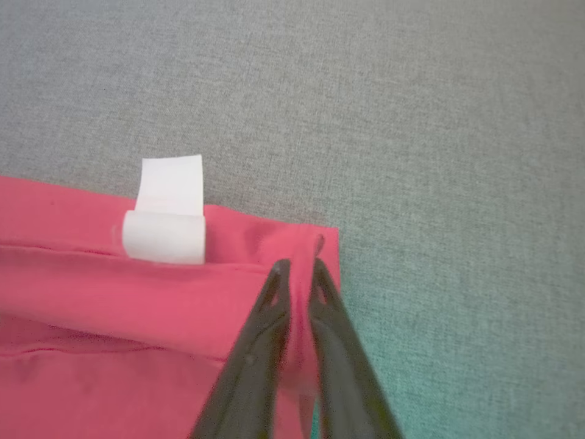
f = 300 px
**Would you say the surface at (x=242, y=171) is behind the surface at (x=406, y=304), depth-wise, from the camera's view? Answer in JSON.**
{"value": true}

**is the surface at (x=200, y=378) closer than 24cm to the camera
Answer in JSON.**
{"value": true}

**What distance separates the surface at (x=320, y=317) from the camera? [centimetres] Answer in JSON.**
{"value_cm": 7.5}

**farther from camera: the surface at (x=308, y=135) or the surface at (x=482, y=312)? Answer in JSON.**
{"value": "surface at (x=308, y=135)"}

